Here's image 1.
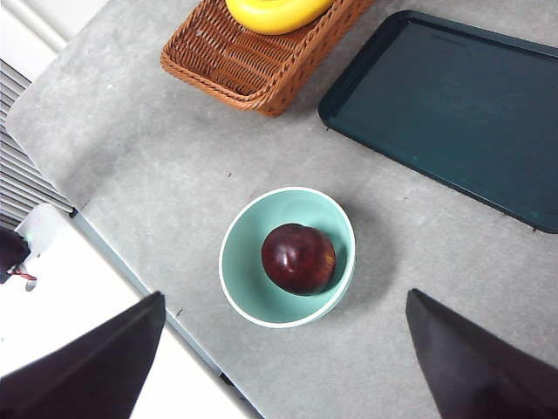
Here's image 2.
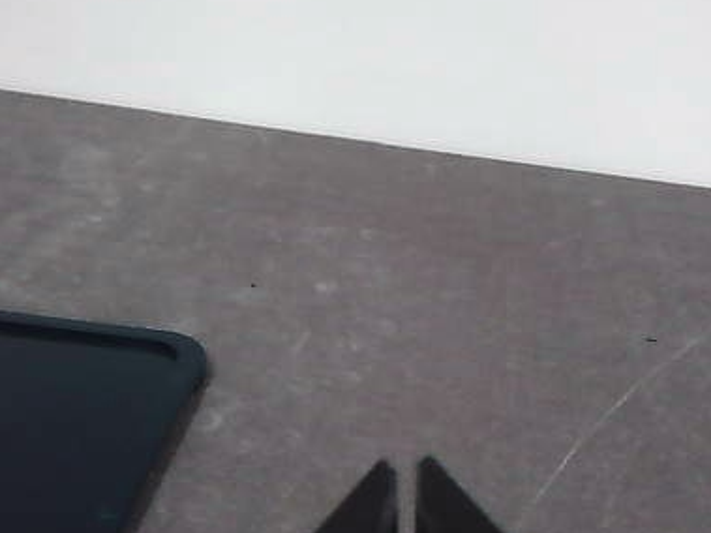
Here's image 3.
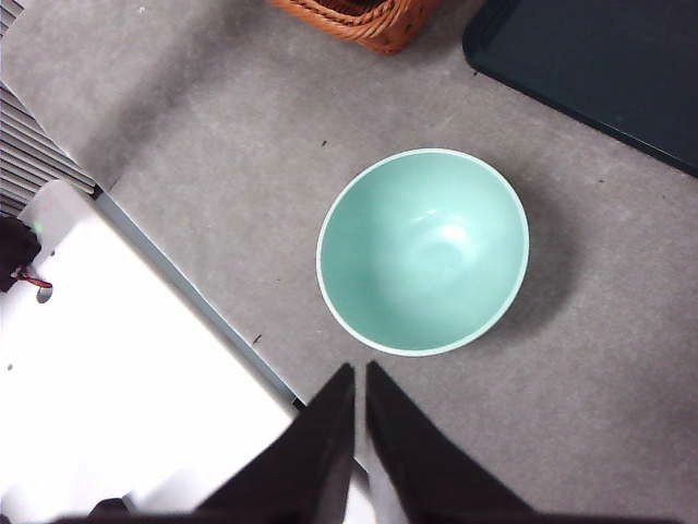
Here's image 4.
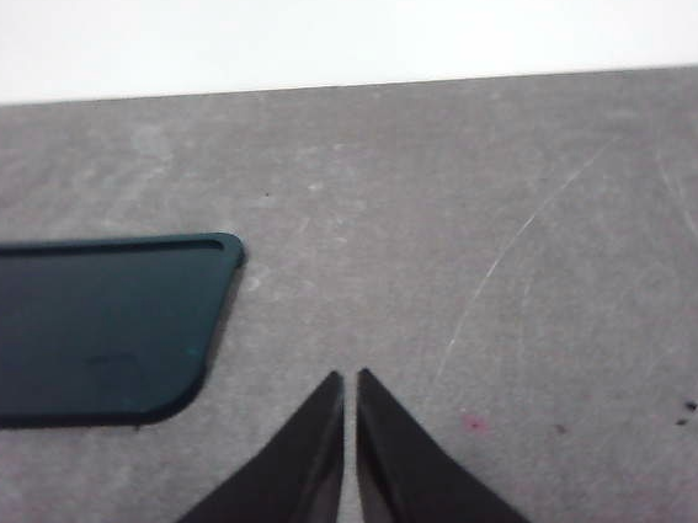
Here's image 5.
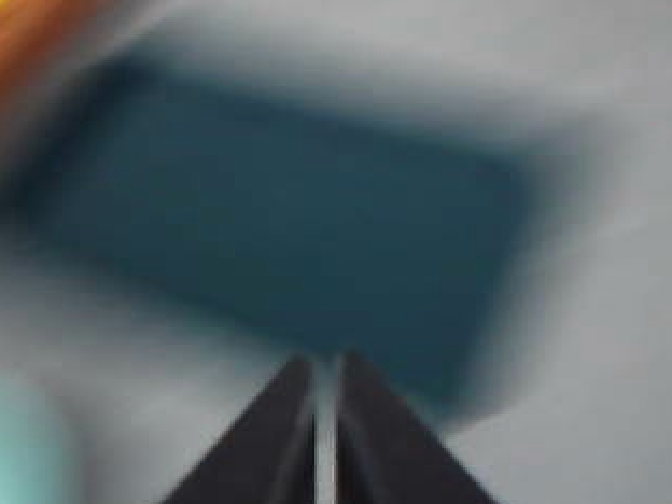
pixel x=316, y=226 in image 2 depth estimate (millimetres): 554
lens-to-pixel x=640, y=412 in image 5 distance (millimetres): 393
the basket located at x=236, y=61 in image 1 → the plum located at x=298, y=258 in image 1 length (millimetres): 311
